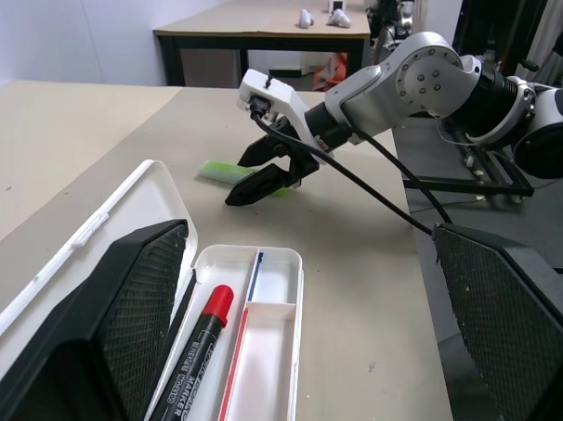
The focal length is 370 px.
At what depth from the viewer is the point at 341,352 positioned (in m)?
0.255

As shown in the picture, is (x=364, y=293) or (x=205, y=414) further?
(x=364, y=293)

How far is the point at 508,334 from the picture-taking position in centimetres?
6.8

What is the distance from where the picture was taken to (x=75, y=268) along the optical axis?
0.188 meters

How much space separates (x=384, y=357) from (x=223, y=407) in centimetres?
11.3

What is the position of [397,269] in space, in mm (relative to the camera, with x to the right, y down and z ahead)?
(102, 52, 321)

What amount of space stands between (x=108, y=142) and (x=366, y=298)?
0.464 m

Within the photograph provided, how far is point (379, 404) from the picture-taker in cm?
22.4

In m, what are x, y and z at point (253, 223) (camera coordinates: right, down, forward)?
(-0.029, 0.014, 0.380)

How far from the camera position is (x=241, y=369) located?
0.239 meters

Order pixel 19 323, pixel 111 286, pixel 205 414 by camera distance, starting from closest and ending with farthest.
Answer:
pixel 111 286 → pixel 19 323 → pixel 205 414

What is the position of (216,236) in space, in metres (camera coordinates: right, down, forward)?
(-0.065, 0.026, 0.365)

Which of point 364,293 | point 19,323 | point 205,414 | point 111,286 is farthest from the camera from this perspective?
point 364,293

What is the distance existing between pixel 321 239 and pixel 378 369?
140mm

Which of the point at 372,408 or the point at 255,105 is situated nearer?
the point at 372,408

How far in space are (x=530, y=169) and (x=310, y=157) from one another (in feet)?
0.658

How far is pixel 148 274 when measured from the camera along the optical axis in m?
0.076

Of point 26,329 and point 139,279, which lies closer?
point 139,279

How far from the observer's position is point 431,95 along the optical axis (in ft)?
1.043

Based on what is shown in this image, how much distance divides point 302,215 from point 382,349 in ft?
0.556

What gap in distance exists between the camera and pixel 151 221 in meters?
0.247

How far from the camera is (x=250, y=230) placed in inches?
14.63

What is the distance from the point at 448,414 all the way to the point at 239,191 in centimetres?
26.6
